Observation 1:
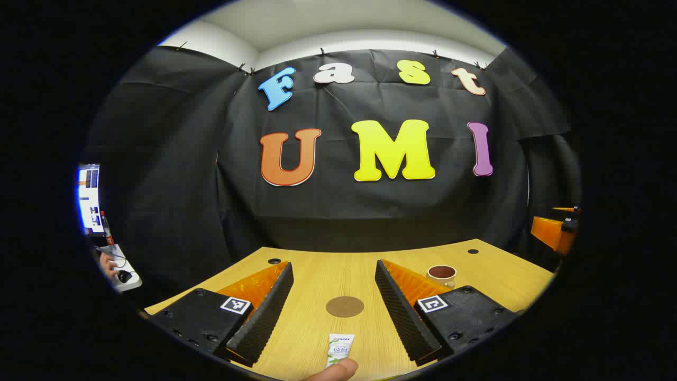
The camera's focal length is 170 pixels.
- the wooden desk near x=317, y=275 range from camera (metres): 0.457
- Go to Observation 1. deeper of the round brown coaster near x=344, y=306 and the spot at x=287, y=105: spot at x=287, y=105
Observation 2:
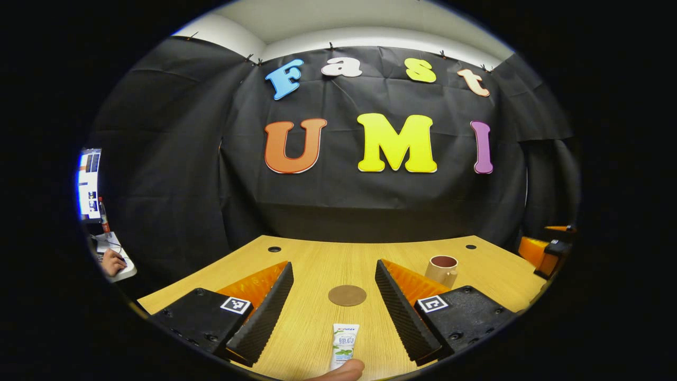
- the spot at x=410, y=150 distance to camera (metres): 0.613
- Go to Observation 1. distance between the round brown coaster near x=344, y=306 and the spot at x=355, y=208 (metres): 0.395
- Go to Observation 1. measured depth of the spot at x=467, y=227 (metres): 0.579
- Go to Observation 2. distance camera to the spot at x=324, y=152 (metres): 0.647
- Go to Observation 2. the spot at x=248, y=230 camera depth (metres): 0.669
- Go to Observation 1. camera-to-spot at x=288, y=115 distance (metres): 0.671
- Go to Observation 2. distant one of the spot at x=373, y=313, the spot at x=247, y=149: spot at x=247, y=149
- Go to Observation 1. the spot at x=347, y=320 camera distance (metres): 0.257
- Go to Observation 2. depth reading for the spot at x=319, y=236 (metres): 0.657
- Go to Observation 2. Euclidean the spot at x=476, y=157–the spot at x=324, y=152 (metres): 0.698
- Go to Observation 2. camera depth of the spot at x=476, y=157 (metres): 0.562
